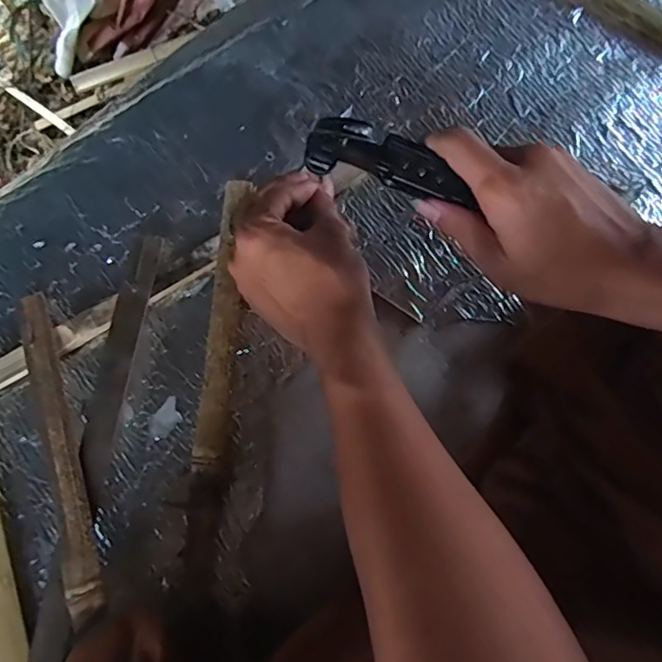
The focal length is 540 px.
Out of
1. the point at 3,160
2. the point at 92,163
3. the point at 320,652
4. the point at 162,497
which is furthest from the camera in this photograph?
the point at 3,160

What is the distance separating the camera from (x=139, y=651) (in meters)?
0.297

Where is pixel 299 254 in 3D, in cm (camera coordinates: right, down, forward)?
(-1.9, -4.6, 32.7)

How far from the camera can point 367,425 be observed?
0.269 meters

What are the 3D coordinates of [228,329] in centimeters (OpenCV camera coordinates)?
(-6.9, -0.1, 36.6)

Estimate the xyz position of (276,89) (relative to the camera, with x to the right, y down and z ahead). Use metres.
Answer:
(-0.041, -0.182, 0.407)

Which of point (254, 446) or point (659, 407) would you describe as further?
point (254, 446)

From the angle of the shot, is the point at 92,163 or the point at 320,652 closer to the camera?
the point at 320,652

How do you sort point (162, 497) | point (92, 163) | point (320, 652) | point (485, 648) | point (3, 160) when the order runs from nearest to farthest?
point (485, 648)
point (320, 652)
point (162, 497)
point (92, 163)
point (3, 160)

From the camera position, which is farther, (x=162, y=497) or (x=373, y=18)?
(x=373, y=18)

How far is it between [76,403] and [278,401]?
5.39 inches

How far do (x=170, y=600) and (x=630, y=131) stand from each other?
460 millimetres

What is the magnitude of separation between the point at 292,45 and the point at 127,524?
364mm

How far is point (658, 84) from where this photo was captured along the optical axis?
41.4cm

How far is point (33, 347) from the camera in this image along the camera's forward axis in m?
0.360

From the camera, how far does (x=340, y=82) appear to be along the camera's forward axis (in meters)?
0.411

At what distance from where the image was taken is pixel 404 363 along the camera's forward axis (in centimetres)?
37.7

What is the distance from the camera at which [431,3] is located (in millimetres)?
421

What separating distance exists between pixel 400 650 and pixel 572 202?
0.226m

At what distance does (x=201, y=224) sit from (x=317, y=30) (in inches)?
6.91

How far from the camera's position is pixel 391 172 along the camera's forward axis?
1.015 ft

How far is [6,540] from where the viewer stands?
0.347 meters

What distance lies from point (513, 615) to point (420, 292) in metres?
0.227
